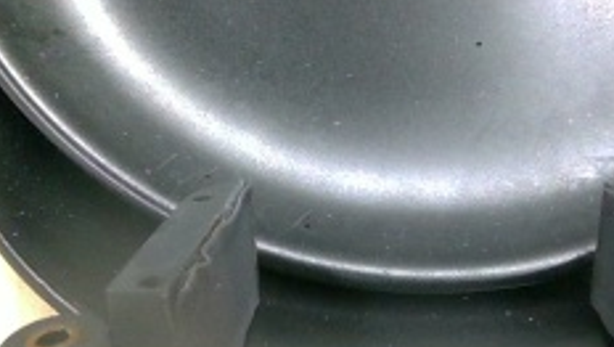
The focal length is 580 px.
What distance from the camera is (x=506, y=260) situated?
0.307 ft

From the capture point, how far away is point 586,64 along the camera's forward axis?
0.114m

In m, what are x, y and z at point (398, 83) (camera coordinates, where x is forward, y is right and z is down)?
(0.119, 0.019, -0.019)

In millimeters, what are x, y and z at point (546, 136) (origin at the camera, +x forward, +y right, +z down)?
(110, 48, -7)

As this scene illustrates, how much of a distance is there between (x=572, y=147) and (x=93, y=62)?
3.75 inches

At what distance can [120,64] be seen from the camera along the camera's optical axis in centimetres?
12.0

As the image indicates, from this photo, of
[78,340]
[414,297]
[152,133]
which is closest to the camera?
[78,340]

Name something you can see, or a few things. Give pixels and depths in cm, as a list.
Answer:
- top plate (411,38): 12.1 cm

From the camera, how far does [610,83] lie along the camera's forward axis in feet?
0.366

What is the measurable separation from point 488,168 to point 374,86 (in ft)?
0.096

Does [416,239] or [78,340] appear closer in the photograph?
[78,340]

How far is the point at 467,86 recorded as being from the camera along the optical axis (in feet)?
0.382

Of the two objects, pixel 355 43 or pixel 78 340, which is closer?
pixel 78 340

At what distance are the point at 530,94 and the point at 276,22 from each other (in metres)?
0.055

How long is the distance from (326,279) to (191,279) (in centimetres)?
3.4

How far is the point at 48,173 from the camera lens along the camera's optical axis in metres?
0.110

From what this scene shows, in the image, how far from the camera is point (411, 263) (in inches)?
3.76

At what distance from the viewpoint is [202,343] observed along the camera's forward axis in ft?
0.231
